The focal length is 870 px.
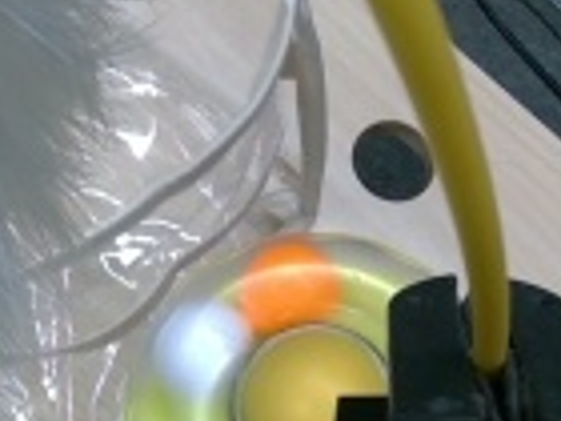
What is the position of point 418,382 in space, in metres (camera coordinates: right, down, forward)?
(0.014, 0.017, 0.085)

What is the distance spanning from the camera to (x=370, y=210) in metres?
0.496

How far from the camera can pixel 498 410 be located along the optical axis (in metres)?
0.087

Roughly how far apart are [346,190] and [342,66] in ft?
0.249

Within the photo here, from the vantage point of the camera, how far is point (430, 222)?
0.499 m

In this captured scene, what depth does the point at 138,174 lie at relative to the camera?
485mm

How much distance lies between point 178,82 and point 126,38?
36 millimetres

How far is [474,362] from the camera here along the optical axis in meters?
0.090

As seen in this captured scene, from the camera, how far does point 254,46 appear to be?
1.690ft

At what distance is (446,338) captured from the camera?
96 mm

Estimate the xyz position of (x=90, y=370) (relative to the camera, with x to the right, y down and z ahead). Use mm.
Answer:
(-94, 81, 448)

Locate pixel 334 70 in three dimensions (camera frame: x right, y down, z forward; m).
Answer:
(0.033, -0.081, 0.518)

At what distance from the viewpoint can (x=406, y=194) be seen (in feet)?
1.648

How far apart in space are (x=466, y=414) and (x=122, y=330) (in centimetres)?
37.9

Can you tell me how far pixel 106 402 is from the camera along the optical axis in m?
0.445
